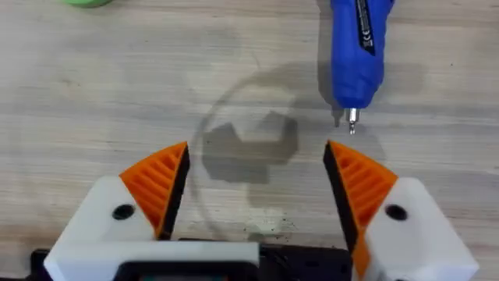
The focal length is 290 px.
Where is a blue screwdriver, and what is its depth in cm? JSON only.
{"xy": [359, 15], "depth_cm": 24.0}
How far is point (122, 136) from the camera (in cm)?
30.9
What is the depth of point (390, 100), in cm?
29.2
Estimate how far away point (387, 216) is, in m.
0.101
